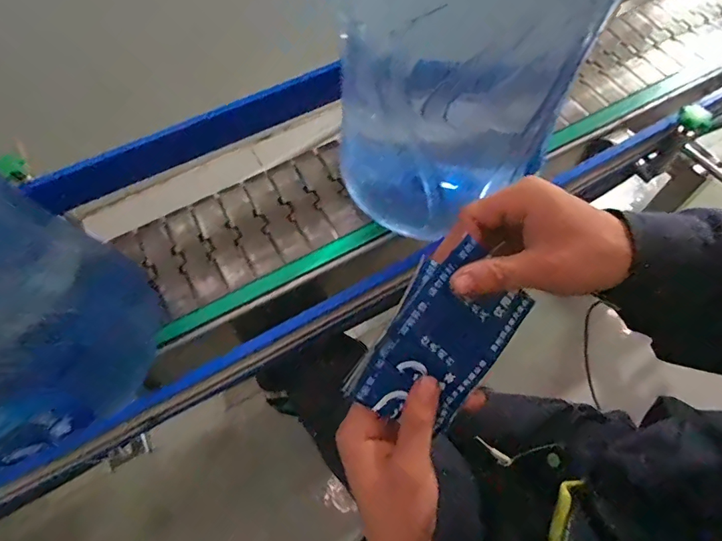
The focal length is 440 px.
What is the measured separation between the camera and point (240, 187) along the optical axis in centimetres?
62.9

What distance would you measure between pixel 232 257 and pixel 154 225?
0.127 meters

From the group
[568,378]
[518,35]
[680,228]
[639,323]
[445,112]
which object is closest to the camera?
[680,228]

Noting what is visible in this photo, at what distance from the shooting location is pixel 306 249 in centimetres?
58.0

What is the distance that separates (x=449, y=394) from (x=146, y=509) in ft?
3.191

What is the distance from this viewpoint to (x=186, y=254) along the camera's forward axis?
0.584 metres

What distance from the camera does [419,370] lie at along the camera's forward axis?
286mm

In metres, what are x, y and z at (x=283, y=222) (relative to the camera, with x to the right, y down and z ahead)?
(-0.106, -0.066, 0.605)

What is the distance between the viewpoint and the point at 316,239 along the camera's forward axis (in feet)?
1.920

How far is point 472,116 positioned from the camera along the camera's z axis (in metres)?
0.449

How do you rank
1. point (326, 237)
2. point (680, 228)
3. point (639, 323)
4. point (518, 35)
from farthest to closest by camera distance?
point (326, 237) → point (518, 35) → point (639, 323) → point (680, 228)

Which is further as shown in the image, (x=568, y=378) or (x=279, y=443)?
(x=568, y=378)

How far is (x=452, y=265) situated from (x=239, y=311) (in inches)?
13.50

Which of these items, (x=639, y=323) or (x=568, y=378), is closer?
(x=639, y=323)

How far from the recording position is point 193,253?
1.919 ft

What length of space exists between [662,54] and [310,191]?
64.8 cm

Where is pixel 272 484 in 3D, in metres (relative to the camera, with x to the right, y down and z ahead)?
(-0.234, 0.565, 1.166)

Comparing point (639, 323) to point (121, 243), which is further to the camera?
point (121, 243)

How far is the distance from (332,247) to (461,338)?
307mm

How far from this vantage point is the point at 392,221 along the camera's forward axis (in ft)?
1.807

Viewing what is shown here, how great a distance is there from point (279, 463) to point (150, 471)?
321 mm

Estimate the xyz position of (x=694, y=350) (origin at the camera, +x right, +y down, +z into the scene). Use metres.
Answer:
(0.254, 0.061, 0.326)

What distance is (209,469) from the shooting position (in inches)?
43.71
